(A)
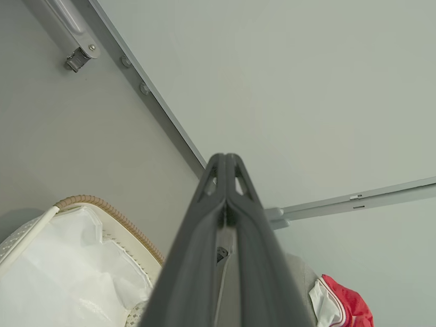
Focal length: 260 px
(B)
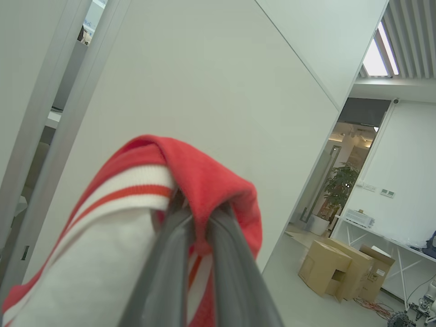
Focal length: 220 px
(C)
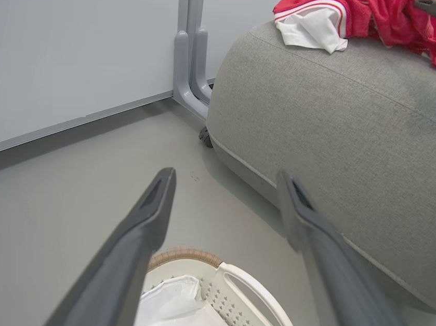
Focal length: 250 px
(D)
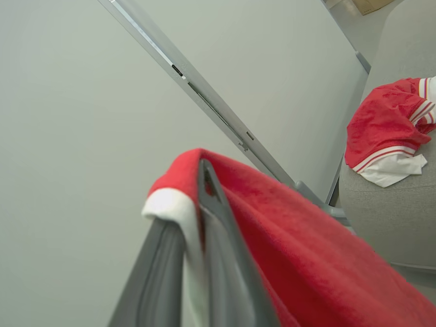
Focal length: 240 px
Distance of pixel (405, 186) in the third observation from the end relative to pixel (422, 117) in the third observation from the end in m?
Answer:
0.928 meters.
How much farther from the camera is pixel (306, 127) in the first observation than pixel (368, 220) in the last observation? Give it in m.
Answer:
0.179 meters.
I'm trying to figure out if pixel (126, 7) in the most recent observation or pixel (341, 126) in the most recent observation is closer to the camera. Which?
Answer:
Pixel (126, 7) in the most recent observation.
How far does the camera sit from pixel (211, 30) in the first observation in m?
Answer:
0.652 meters.
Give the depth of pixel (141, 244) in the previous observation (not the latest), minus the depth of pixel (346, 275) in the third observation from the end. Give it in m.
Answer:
-2.039 meters.
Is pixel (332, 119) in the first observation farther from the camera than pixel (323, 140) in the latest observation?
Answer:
No.
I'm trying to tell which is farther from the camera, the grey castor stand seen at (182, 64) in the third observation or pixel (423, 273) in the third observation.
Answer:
The grey castor stand seen at (182, 64) in the third observation.
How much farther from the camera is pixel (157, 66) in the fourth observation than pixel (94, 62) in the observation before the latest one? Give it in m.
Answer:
0.103 meters.
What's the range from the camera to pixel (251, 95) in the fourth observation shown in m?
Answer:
0.872 meters.
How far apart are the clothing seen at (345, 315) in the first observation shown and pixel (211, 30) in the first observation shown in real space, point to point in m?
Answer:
0.783 meters.
